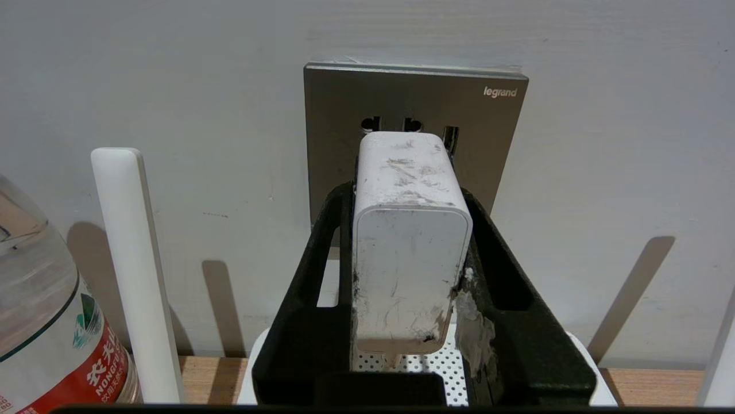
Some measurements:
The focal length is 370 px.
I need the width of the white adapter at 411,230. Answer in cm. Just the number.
3.1
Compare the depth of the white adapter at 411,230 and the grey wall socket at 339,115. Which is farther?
grey wall socket
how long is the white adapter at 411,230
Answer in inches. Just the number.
2.8
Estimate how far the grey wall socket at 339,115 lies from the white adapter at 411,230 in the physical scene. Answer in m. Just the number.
0.074
